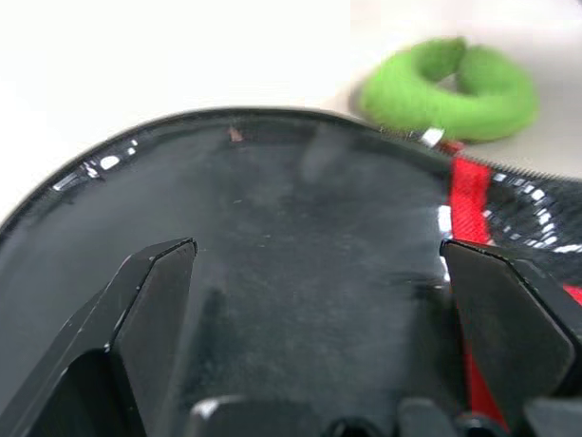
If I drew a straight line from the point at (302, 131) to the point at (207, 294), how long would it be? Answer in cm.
7.1 cm
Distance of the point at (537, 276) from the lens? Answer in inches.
2.8 in
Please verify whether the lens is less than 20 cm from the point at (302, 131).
yes
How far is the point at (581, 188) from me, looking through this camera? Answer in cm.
11.6 cm
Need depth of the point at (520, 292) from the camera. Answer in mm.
70 mm
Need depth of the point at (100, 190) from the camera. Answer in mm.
133 mm
